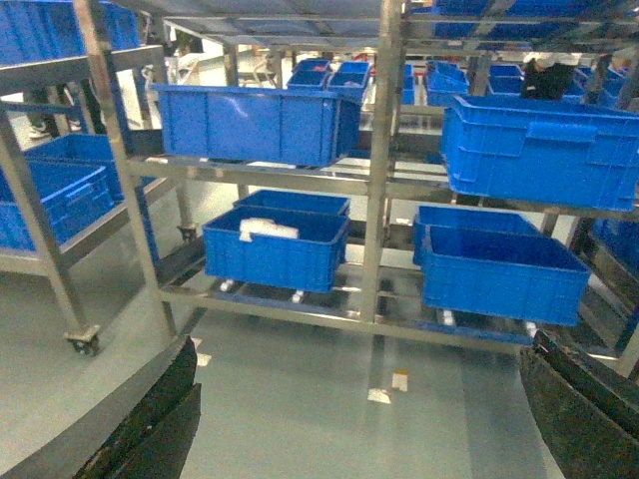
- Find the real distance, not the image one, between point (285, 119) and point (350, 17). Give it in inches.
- Best guess: 12.8 in.
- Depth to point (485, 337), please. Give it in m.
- About 1.077 m.
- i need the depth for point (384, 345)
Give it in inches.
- Around 56.4 in.
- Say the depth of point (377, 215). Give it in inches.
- Roughly 37.8 in from the viewpoint.
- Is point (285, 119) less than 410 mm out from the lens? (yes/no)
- No.
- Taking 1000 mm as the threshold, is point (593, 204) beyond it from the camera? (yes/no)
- No.
